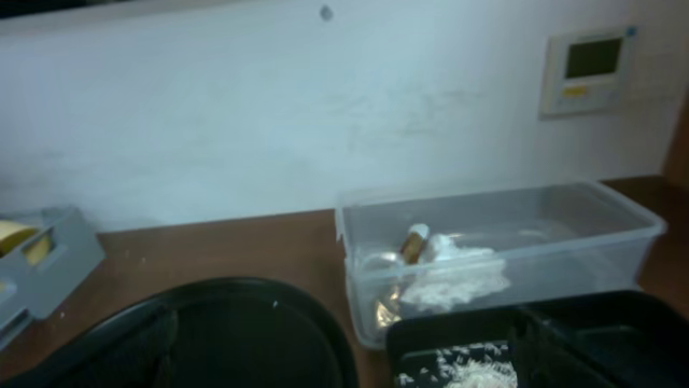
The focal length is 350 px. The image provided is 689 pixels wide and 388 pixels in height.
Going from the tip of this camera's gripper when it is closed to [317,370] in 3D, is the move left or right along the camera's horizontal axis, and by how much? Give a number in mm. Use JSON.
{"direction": "left", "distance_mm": 25}

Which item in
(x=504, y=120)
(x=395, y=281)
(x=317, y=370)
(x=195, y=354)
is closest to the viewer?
(x=395, y=281)

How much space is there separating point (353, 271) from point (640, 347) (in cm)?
28.4

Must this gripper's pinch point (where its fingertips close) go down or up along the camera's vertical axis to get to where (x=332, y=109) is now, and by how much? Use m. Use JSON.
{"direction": "up", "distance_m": 0.177}

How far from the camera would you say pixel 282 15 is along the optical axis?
1.735 feet

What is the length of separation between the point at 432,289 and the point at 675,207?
464 millimetres

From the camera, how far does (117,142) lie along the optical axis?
62.0 centimetres

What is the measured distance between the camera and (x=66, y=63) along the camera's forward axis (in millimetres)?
562

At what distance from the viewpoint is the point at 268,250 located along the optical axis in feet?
1.870

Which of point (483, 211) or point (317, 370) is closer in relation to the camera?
point (317, 370)

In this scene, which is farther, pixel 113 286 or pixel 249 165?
pixel 249 165

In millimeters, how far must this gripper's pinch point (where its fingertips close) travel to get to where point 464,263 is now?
257

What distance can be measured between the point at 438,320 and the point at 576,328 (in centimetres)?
14.7

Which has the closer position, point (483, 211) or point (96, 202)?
point (483, 211)

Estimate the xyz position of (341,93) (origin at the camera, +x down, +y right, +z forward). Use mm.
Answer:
(-166, 1, 578)

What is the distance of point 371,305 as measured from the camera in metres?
0.355

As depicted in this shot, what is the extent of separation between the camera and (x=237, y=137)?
0.614m

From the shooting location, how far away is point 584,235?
45.6cm

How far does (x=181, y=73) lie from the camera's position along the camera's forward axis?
0.567 meters

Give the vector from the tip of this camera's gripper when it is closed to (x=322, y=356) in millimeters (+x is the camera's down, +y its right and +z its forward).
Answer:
(137, -20, 275)

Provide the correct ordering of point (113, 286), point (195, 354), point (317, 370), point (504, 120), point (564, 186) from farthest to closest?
point (504, 120)
point (113, 286)
point (564, 186)
point (195, 354)
point (317, 370)

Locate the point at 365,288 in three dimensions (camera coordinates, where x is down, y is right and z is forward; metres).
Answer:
(0.090, 0.023, 0.333)

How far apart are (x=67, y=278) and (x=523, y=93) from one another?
0.781m

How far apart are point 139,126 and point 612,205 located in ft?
2.318

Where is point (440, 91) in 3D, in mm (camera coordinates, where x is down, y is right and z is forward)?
(-169, 164, 575)

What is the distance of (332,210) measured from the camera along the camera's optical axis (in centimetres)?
66.4

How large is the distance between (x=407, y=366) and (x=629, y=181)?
1.834 ft
